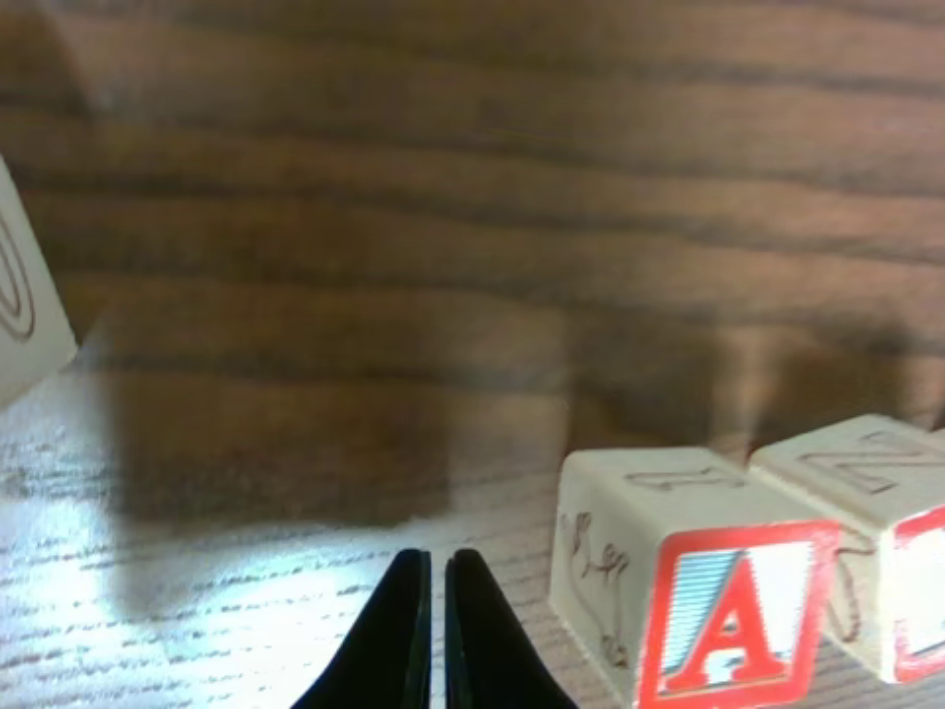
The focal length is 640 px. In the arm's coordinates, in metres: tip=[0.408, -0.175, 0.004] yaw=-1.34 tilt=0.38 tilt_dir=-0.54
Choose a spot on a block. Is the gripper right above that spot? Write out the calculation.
Block: at (690, 552)
Going straight down, the gripper lands at: (407, 542)
Gap right in the image ≈ 0.031 m
Gap up in the image ≈ 0.009 m
Image right, in the arm's axes = (cos(yaw), sin(yaw)) = (cos(-1.34), sin(-1.34)) = (0.229, -0.973)
Image up, in the arm's axes = (-sin(yaw), cos(yaw)) = (0.973, 0.229)
Move = gap right × image right + gap up × image up = 0.031 × (0.229, -0.973) + 0.009 × (0.973, 0.229) = (0.016, -0.028) m
New position = tip + move = (0.408, -0.175) + (0.016, -0.028) = (0.424, -0.203) m
Length of the move = √(0.016² + (-0.028)²) = 0.032 m
Lined up (within 0.02 m)? 0.032 ≥ 0.02, so no
